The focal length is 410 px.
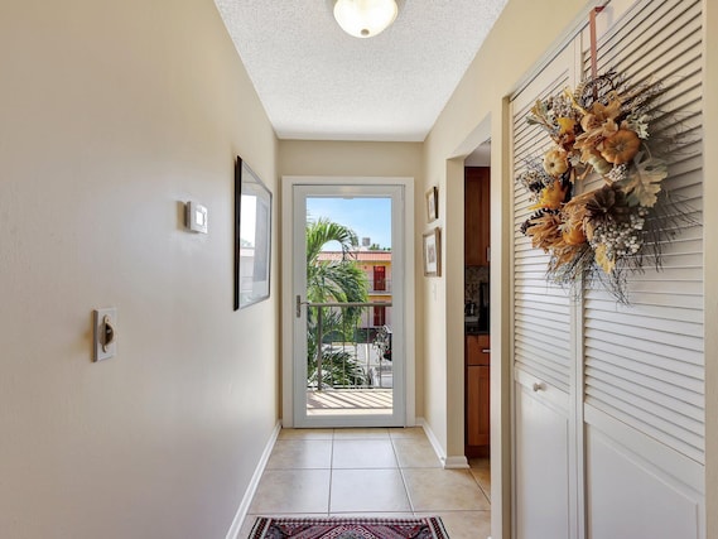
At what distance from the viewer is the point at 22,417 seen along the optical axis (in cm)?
66

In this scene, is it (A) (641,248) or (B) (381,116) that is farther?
(B) (381,116)

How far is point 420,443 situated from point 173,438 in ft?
7.35

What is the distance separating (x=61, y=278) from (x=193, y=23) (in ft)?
3.79

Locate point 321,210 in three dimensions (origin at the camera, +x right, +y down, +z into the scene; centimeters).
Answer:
(-32, -49, 339)

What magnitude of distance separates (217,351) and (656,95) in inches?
65.8

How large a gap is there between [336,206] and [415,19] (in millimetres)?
1737

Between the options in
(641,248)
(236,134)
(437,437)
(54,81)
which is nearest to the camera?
(54,81)

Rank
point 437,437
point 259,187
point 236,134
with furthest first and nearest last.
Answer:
point 437,437 → point 259,187 → point 236,134

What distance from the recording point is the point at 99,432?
2.86 feet

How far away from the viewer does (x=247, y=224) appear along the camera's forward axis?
2.25 metres

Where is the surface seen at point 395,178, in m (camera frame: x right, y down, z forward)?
(0.30, -0.76, 3.41)

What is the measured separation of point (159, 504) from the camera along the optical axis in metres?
1.17

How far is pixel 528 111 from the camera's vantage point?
5.21 feet

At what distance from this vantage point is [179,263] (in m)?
1.33

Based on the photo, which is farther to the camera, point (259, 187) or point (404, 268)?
point (404, 268)

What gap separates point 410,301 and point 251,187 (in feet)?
5.51

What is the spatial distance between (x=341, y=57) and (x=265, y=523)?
2.46 m

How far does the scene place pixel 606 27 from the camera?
1.11 meters

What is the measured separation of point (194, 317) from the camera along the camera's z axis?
4.81 feet

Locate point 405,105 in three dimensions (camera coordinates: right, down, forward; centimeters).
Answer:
(31, -111, 276)

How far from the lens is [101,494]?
0.88 m

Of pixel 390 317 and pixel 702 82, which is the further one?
pixel 390 317
